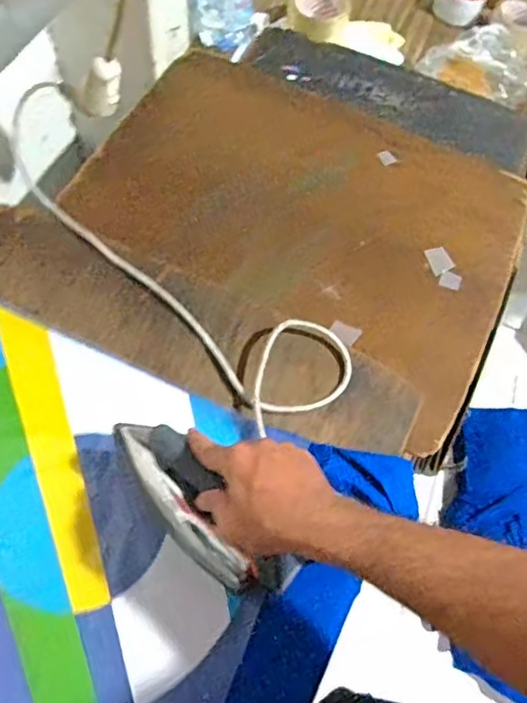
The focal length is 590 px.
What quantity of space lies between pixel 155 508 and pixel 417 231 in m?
0.484

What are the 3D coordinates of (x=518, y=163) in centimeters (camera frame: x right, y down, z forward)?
(37.8, -27.9, 86.4)

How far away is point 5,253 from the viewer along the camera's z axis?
2.373ft

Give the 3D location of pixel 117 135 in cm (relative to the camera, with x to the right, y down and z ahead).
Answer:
(-20.8, -30.8, 83.5)

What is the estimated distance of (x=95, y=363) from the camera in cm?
66.5

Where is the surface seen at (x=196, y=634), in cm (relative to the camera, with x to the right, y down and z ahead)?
(-6.2, 25.9, 54.3)

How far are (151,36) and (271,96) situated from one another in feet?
0.639

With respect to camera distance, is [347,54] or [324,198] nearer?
[324,198]

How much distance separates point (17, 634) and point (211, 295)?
40.6 centimetres

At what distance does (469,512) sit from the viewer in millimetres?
1322

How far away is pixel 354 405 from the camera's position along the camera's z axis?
0.657 m

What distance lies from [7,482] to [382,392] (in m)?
0.410

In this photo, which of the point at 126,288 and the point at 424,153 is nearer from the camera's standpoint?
the point at 126,288

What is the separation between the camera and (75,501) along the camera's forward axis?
23.25 inches

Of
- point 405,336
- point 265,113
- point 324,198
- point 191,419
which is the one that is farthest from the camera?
point 265,113

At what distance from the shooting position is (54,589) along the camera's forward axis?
21.68 inches

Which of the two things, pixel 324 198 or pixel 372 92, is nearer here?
pixel 324 198

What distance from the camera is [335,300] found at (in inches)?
28.41

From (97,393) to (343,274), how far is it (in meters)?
0.329

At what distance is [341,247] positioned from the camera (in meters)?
0.752

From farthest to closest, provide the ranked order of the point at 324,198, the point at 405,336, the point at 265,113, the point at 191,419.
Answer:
the point at 265,113, the point at 324,198, the point at 405,336, the point at 191,419

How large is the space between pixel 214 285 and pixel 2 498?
1.097 ft

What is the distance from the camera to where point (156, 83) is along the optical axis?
884mm
